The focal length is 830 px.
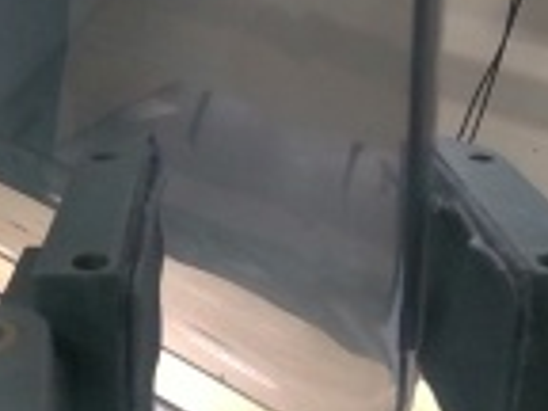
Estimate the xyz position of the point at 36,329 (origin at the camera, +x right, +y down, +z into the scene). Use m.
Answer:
(-0.020, 0.010, 0.068)

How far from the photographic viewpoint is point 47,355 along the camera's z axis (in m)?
0.066

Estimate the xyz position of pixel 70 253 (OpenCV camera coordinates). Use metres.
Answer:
(-0.019, 0.004, 0.075)

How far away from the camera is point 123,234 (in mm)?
79

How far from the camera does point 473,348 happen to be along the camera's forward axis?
0.270 ft

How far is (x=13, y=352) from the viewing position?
66 millimetres

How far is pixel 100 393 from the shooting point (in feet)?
0.246

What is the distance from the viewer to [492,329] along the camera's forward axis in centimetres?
7.8

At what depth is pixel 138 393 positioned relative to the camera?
0.252ft

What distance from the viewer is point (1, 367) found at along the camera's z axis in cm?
6.4

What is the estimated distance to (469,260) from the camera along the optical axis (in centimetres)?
8.2

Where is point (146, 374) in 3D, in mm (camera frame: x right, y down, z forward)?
(-12, 16, 80)
